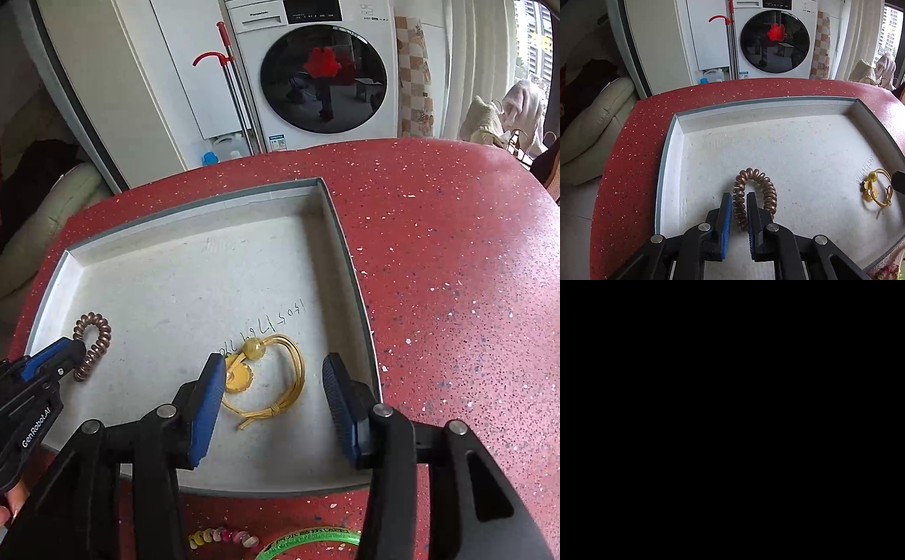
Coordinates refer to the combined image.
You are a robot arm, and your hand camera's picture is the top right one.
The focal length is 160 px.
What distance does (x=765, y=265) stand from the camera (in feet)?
0.314

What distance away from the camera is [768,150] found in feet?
0.582

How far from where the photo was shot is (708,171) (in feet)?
0.546

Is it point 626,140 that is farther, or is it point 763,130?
point 626,140

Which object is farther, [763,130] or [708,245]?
[763,130]

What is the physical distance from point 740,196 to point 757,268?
67mm

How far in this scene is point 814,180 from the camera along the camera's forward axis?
0.144 m

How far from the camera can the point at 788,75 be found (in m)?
1.087

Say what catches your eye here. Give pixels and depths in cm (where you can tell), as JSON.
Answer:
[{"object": "red worktop", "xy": [632, 146], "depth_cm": 21.8}, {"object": "tray", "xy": [667, 146], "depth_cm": 15.5}, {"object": "coil bracelet", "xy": [769, 193]}]

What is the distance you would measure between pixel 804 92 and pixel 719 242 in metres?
0.293

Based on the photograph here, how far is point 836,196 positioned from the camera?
0.127m

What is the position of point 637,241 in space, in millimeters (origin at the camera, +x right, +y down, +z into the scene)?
(-106, 105, 119)

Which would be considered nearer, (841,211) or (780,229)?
(780,229)

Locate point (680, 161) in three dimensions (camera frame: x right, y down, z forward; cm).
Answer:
(-6.2, 2.4, 17.6)

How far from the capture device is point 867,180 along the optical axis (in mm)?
127

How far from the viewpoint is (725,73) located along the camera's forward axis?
1.103 m

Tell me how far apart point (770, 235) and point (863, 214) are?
12.9cm

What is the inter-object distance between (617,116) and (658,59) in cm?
35.6
